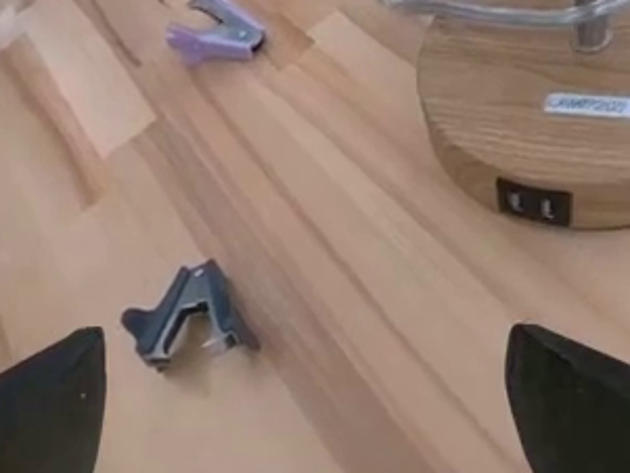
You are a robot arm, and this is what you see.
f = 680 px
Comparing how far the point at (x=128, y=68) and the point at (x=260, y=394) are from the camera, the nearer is the point at (x=260, y=394).
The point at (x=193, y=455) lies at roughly 28.2 cm from the camera.
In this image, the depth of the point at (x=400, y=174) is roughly 32.2 cm.
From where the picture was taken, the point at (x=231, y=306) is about 29.4 cm away.
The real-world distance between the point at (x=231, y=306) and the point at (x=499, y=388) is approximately 11.3 cm.
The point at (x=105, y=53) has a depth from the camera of 44.8 cm.
